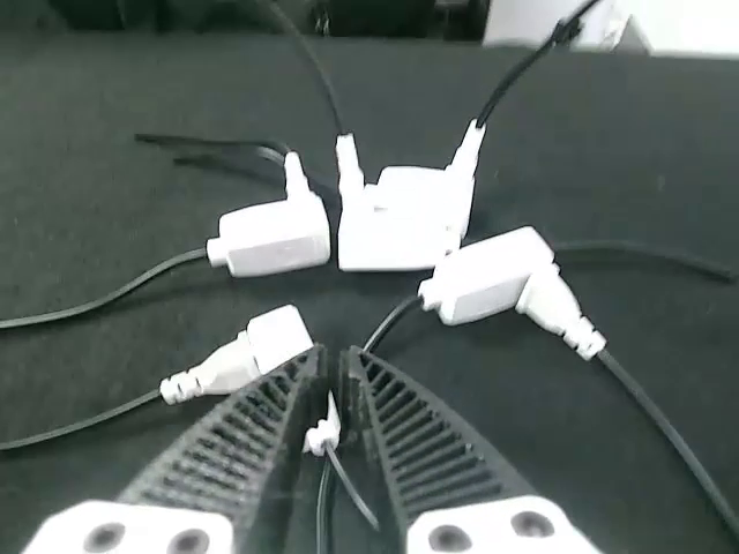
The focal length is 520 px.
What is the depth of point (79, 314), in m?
0.234
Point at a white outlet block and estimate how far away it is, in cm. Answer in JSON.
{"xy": [398, 221], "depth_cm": 23.2}
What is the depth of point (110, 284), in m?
0.244
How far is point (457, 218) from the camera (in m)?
0.238
